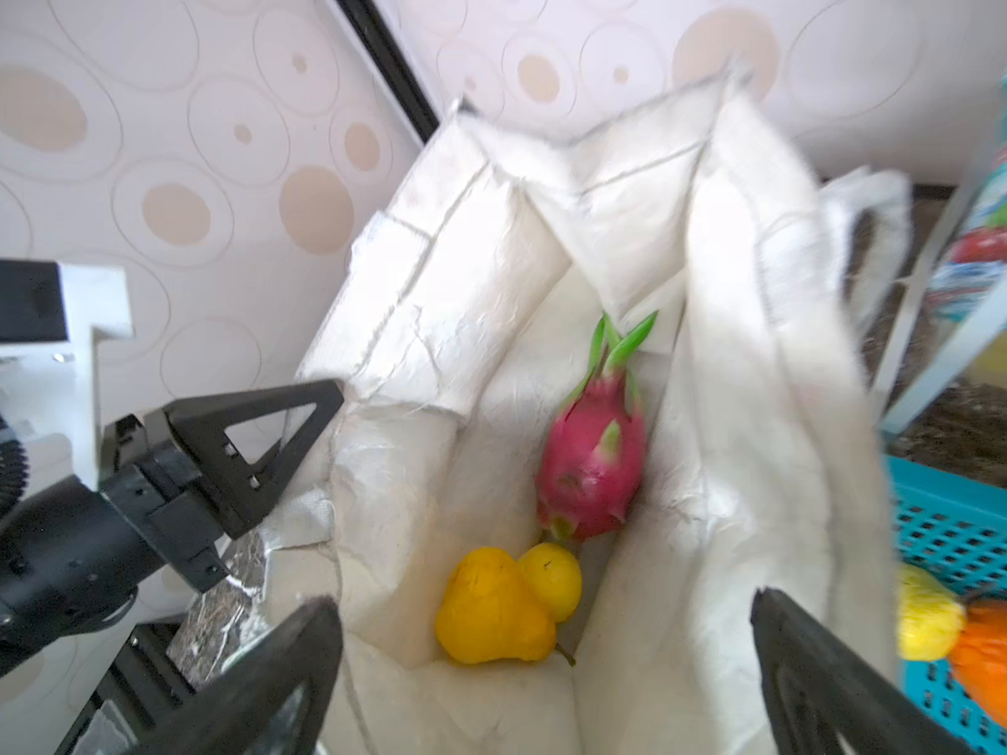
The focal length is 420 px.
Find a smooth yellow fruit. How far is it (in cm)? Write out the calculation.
Position in the image: (549, 567)
Edges: (535, 592), (578, 564)
Size in pixels = √((578 - 535)² + (592 - 564)²) = 51 px
Physical size ≈ 3.9 cm
Distance from the camera = focal length × physical size / size in pixels = 420 × 3.9 / 51 = 32.1 cm
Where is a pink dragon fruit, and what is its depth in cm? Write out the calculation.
Position in the image: (591, 467)
Edges: (560, 411), (645, 437)
Size in pixels = √((645 - 560)² + (437 - 411)²) = 89 px
Physical size ≈ 7.1 cm
Distance from the camera = focal length × physical size / size in pixels = 420 × 7.1 / 89 = 33.5 cm
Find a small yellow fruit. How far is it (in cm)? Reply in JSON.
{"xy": [931, 620], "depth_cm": 24.2}
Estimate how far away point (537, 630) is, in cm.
30.8
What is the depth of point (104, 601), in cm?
19.0
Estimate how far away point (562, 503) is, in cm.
32.3
